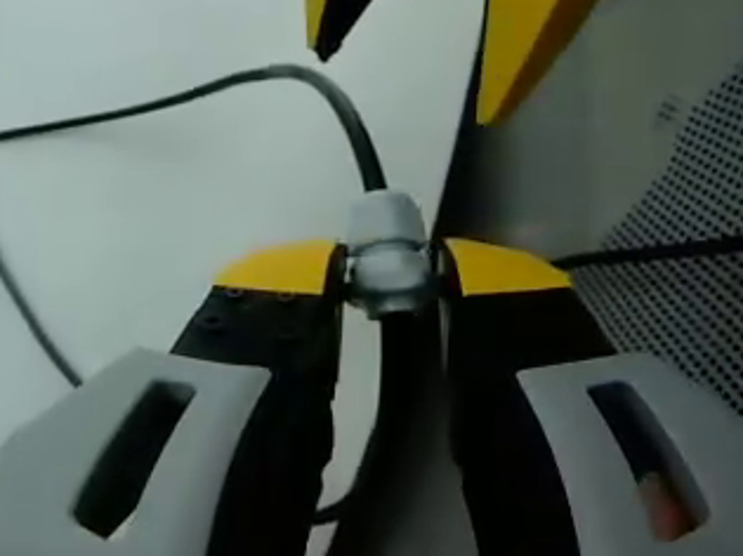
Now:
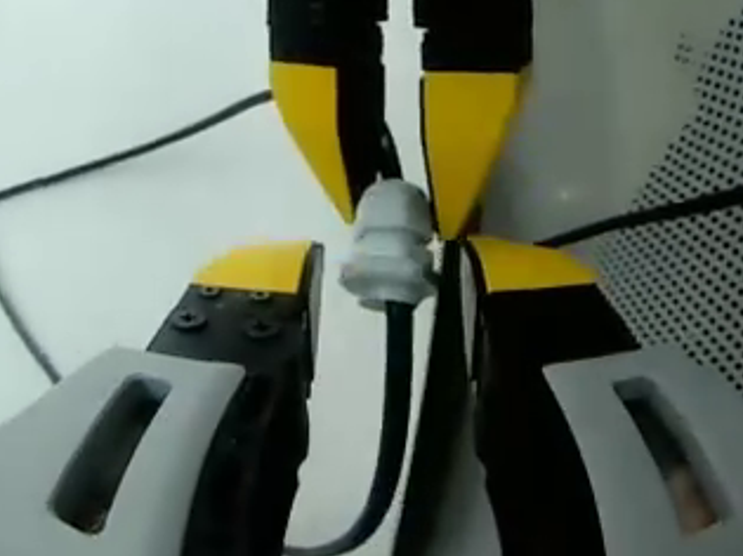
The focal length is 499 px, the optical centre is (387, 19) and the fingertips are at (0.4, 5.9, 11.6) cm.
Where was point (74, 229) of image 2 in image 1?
[67, 181]
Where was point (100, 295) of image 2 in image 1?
[86, 248]
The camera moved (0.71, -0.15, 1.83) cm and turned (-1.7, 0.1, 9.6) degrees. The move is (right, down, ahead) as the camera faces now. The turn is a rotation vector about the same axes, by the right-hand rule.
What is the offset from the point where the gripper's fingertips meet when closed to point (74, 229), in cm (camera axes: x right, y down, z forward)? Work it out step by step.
In image 1: (67, 181)
Lens distortion: too large to triangulate
Estimated depth ≈ 24.5 cm
Right of the camera ≈ -19.5 cm
Down from the camera ≈ 13.1 cm
From the fingertips = (right, down, depth) − fingertips = (-19.5, 13.1, 24.5) − (0.4, 5.9, 11.6) = (-19.9, 7.2, 12.9) cm
If I closed now, would that point be between the fingertips? no
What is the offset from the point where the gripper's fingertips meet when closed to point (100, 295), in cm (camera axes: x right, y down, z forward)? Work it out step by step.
In image 1: (86, 248)
Lens distortion: too large to triangulate
Estimated depth ≈ 21.8 cm
Right of the camera ≈ -16.4 cm
Down from the camera ≈ 15.8 cm
From the fingertips = (right, down, depth) − fingertips = (-16.4, 15.8, 21.8) − (0.4, 5.9, 11.6) = (-16.8, 9.9, 10.2) cm
If I closed now, would that point be between the fingertips? no
